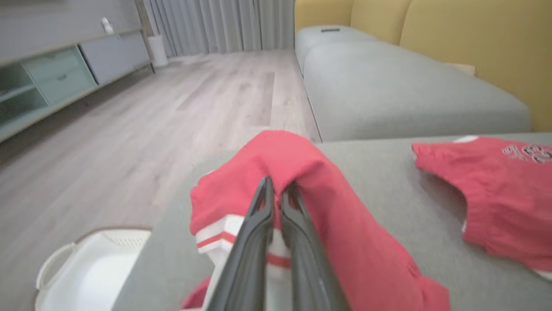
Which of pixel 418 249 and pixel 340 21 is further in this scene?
pixel 340 21

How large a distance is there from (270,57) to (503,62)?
2.603 metres

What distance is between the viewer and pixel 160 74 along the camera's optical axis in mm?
2506

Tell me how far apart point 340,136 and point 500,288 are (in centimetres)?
52.3

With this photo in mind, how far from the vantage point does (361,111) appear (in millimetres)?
606

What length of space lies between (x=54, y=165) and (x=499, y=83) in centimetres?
206.7

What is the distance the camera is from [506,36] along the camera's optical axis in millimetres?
674

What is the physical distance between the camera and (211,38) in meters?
3.267

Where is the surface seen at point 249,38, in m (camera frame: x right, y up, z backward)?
(-0.410, 1.985, -3.272)

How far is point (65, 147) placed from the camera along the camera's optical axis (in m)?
1.240

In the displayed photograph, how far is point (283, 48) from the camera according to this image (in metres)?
3.343

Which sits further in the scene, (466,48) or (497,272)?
(466,48)

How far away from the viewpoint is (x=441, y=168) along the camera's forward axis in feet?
0.824

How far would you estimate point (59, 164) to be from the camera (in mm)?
1101

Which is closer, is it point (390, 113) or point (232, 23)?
point (390, 113)

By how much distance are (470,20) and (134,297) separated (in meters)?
1.349

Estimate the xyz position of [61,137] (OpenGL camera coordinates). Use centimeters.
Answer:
(-144.6, 18.6, -135.5)
